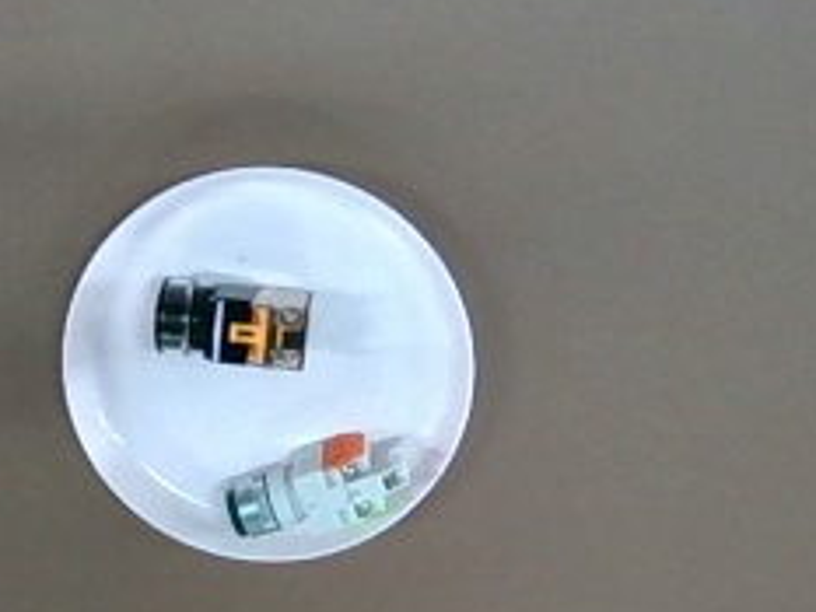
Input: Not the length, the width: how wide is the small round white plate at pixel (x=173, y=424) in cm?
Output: 18.2 centimetres
